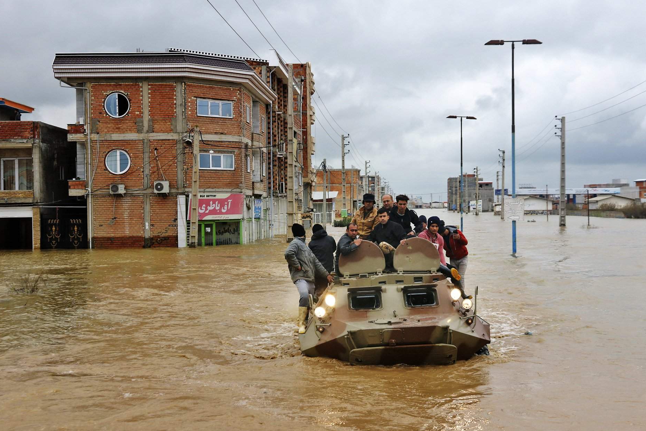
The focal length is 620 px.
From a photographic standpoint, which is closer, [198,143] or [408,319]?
[408,319]

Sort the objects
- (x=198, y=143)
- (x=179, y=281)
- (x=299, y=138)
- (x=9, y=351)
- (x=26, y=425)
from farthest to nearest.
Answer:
(x=299, y=138) > (x=198, y=143) > (x=179, y=281) > (x=9, y=351) > (x=26, y=425)

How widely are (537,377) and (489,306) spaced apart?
6138mm

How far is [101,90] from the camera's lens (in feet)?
106

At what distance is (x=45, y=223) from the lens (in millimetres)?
33287

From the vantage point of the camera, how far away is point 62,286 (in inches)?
714

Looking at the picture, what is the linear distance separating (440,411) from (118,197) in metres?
28.4

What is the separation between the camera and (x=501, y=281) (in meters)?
18.9

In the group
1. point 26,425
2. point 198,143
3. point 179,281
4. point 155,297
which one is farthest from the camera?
point 198,143

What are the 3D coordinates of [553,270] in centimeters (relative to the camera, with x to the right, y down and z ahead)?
(805, 190, 2167)

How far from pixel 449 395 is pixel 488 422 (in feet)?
3.08

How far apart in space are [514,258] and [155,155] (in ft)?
60.7

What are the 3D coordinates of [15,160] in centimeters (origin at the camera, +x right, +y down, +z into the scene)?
(-1637, -291, 3313)

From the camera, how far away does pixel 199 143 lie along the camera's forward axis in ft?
106

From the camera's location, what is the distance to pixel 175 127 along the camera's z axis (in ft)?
106

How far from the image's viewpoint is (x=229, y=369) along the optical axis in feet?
28.7

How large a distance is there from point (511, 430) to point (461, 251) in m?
6.31

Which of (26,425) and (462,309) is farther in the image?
(462,309)

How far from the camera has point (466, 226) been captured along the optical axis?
216 feet

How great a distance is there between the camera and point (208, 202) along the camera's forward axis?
32627mm

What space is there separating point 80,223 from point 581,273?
81.9 ft

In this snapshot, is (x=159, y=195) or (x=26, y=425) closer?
(x=26, y=425)

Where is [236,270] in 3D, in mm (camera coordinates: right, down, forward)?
(-3102, 1949, 22239)
